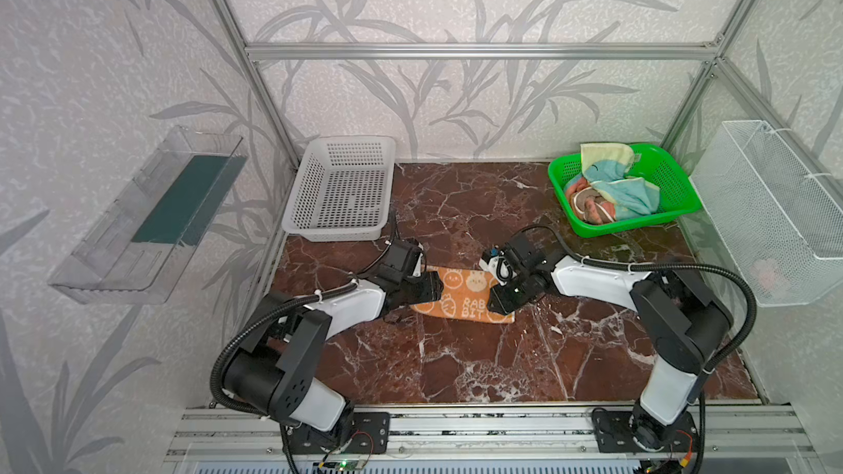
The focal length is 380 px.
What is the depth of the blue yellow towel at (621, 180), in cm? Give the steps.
Opposite edges: (595, 143), (647, 216)
Actual size ≈ 25.6 cm
Size in the image = √((647 - 595)² + (216 - 143)²) = 90 px
Depth = focal length × actual size / size in the image = 380 × 25.6 / 90 = 108.1 cm
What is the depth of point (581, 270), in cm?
62.6
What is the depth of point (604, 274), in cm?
58.2
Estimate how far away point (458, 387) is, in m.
0.81
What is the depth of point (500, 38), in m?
0.97
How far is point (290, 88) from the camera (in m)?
1.07
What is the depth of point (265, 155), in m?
1.11
